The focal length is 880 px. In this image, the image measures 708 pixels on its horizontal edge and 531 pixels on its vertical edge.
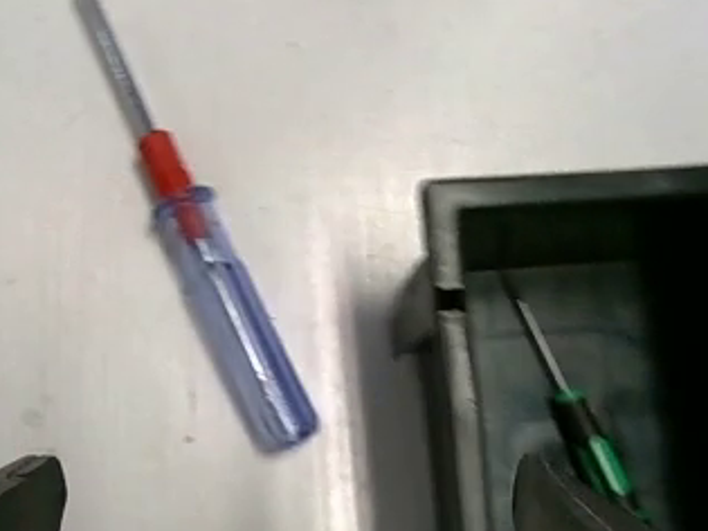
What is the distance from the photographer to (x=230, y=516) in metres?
0.30

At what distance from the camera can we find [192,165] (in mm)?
330

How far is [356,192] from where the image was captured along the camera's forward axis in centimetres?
33.5

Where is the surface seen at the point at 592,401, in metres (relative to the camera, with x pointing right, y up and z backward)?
(0.088, -0.050, -0.324)

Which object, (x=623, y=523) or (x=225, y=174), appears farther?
(x=225, y=174)

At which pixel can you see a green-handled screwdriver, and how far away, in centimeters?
(585, 435), 31.5 centimeters

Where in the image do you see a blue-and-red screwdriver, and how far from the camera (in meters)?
(205, 262), 0.306 meters

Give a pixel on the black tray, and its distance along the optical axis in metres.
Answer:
[439, 313], 0.246 metres

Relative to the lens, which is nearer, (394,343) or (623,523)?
(623,523)

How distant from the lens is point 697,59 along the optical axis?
0.36 metres

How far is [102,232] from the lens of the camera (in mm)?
319

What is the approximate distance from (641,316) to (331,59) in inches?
5.97

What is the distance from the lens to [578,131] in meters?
0.35

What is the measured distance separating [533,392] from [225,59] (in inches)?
6.65

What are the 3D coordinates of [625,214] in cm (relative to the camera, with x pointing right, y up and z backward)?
(8.3, 1.5, -27.5)

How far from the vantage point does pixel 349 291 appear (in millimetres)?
325

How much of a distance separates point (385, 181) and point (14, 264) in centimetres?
13.8

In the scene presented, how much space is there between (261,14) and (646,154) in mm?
157

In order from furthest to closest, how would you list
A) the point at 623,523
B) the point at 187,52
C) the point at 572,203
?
the point at 187,52 > the point at 572,203 > the point at 623,523

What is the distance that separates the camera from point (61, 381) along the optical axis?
0.999 ft
